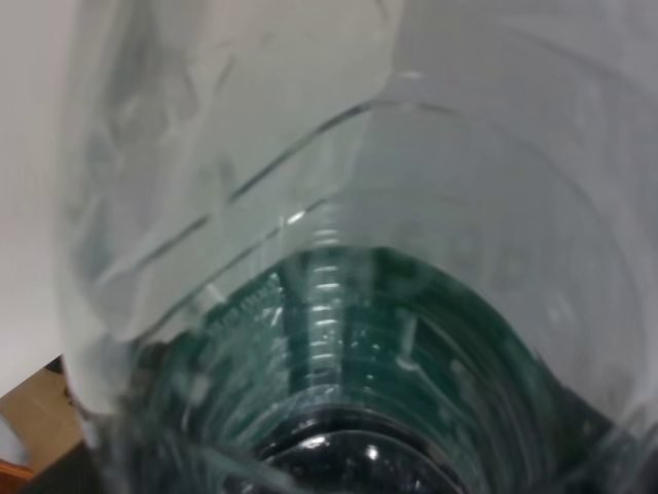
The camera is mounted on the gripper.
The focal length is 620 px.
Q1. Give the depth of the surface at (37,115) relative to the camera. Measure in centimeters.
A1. 23.4 cm

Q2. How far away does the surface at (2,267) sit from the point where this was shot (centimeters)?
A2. 28.9 cm

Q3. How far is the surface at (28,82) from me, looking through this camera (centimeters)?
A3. 22.0 cm

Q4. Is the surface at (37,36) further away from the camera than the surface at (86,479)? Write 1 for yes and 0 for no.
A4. 1

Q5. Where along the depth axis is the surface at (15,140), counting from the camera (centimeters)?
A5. 23.6 cm

